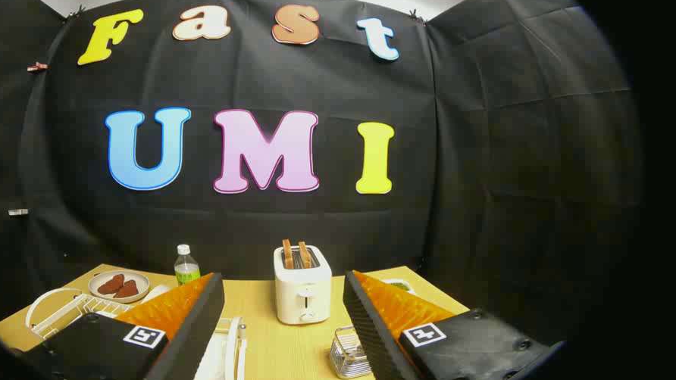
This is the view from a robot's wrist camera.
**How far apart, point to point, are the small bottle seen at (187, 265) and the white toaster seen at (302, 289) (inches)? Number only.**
10.5

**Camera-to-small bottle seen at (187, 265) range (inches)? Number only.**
18.1

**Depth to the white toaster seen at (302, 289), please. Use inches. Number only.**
18.2

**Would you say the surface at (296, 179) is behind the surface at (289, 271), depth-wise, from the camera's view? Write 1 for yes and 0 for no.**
1

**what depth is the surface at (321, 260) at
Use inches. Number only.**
22.3

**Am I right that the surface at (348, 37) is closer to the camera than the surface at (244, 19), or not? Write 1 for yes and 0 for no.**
0

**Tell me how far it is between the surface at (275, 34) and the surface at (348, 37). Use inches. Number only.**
12.2

